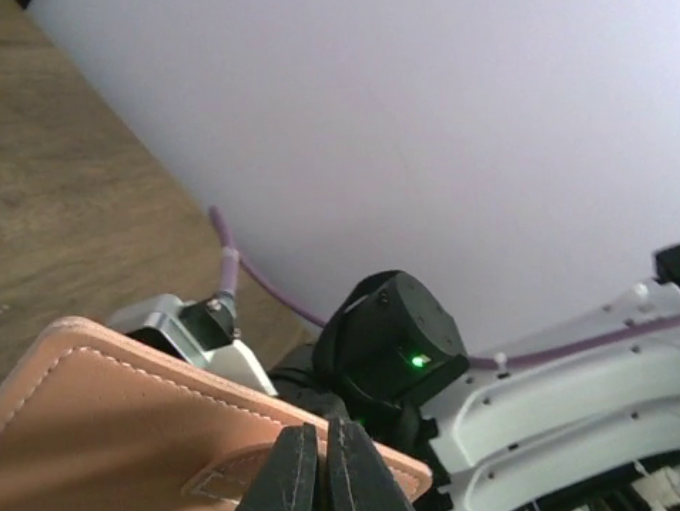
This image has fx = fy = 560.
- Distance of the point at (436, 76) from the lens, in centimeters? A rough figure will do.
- Around 67 cm
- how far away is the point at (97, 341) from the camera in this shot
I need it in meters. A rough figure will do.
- Around 0.09 m
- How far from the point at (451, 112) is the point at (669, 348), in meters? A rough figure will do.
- Around 0.41 m
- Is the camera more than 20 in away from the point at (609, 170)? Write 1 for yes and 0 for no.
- 1
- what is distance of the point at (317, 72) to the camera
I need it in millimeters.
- Around 702 mm
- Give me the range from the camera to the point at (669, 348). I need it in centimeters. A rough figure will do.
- Around 34 cm
